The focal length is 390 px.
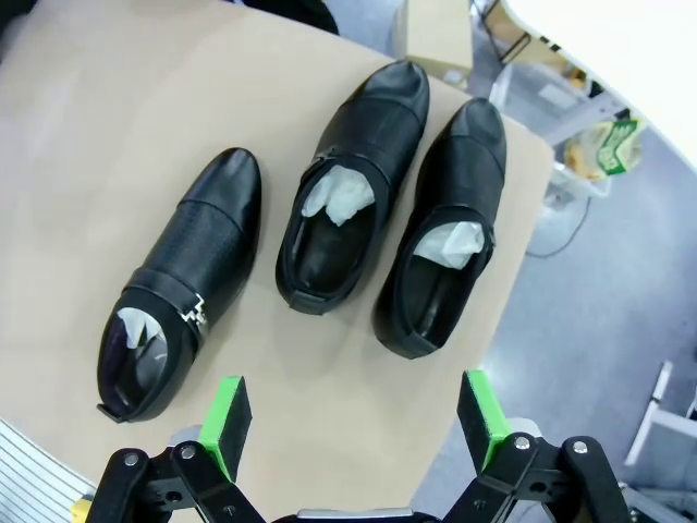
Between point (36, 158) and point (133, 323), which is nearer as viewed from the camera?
point (133, 323)

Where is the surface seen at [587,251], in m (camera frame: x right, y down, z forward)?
(0.958, -0.078, 1.388)

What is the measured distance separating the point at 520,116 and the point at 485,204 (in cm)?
125.1

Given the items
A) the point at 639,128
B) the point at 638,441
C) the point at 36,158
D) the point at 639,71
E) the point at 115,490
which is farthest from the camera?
the point at 638,441

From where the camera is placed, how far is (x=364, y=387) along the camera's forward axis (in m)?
0.393

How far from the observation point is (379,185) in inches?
11.87

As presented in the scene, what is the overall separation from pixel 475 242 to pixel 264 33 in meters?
0.324

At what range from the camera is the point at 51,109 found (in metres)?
0.361

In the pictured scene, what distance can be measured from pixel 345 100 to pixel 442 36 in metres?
0.994

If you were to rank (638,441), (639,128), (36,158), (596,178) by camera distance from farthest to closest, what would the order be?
1. (638,441)
2. (596,178)
3. (639,128)
4. (36,158)

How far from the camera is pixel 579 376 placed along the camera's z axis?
137.2 centimetres

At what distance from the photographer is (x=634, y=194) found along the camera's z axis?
1423 millimetres

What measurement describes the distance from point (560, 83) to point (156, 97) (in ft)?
4.630

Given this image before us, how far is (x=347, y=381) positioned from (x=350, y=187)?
192 mm

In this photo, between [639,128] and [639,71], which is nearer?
[639,71]

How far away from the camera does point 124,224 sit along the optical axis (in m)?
0.371

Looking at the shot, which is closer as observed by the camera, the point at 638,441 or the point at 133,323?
the point at 133,323

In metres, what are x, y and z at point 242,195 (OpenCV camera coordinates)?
(-0.096, -0.068, 0.349)

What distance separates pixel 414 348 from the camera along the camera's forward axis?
0.307 metres

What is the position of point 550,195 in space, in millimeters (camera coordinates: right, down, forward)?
(780, -289, 1376)

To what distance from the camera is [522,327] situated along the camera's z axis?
1350 mm

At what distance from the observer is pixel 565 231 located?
1.380 metres

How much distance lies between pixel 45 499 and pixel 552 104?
6.095 ft
